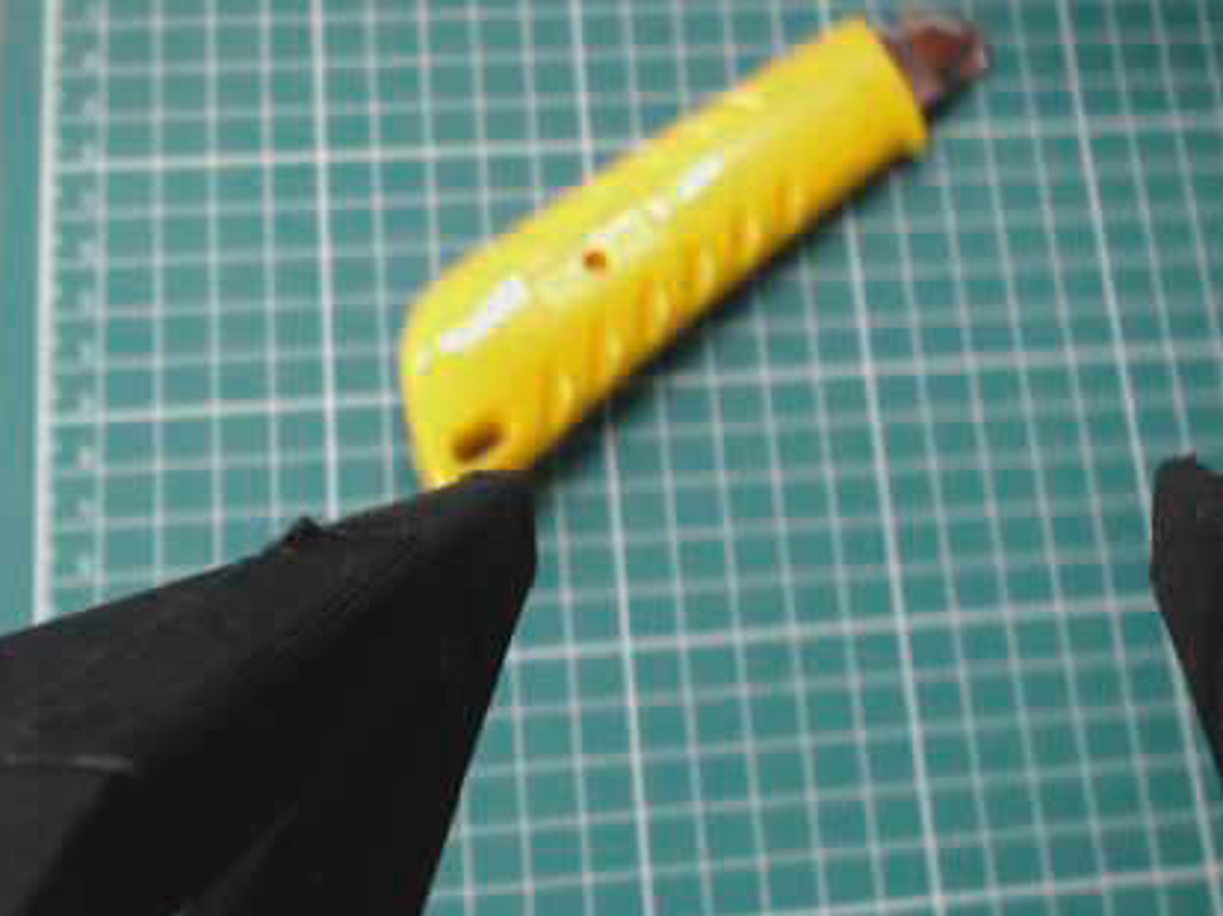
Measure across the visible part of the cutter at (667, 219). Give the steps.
True size ≈ 3.1 cm
Opposite edges: (618, 160), (729, 294)
Size in the image = sqrt((729 - 618)^2 + (294 - 160)^2) = 174 px
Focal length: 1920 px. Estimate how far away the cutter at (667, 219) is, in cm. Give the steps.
Distance = focal length * true size / size in the image = 1920 * 3.1 / 174 = 34.2 cm
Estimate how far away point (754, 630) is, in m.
0.336
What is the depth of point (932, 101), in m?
0.365
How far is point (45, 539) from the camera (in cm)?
32.5
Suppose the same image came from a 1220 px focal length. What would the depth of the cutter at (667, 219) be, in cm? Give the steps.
Distance = focal length * true size / size in the image = 1220 * 3.1 / 174 = 21.7 cm
